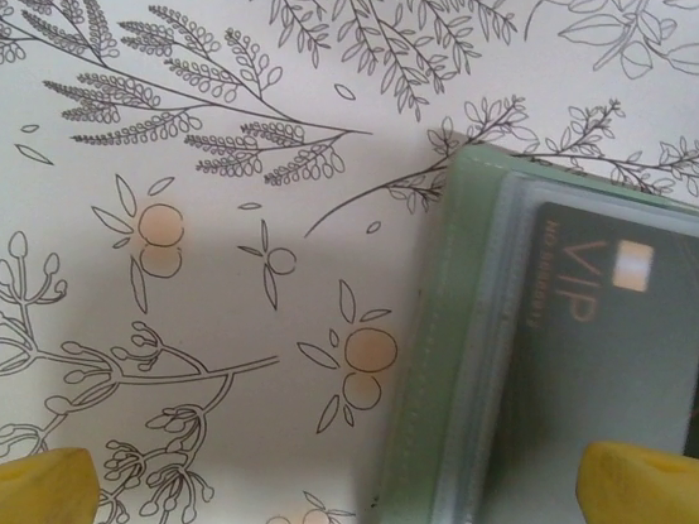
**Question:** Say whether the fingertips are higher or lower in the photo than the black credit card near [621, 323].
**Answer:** Lower.

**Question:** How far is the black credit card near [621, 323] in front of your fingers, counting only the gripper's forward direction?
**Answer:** 3.0 cm.

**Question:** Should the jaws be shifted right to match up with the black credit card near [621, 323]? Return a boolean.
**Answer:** True

